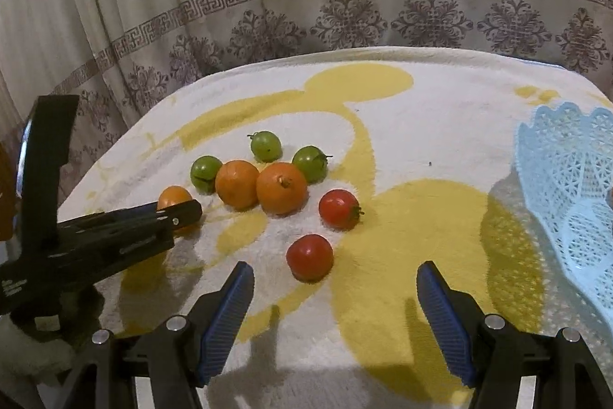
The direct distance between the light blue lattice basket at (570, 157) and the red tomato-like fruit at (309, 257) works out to 21.3 centimeters.
